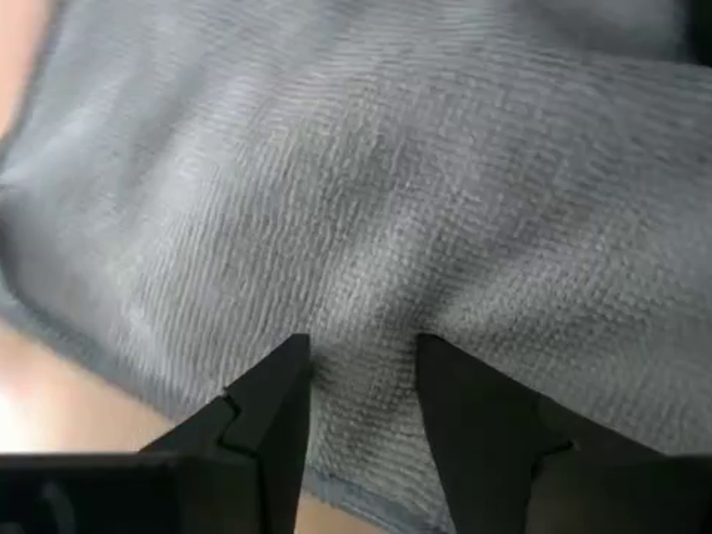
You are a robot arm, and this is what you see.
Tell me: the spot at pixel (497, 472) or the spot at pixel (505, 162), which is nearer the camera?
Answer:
The spot at pixel (497, 472).
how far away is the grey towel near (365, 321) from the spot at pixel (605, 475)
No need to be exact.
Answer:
6 centimeters.
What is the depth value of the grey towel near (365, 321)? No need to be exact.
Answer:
10 centimeters.
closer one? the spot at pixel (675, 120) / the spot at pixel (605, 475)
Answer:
The spot at pixel (605, 475).
